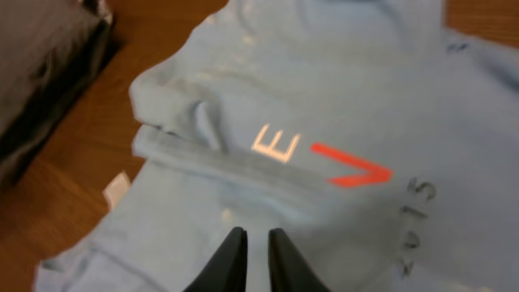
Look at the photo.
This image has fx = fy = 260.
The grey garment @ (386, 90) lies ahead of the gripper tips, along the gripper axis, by 11.9 centimetres.
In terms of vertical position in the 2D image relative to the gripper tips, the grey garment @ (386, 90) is further up.
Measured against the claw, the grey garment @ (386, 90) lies right.
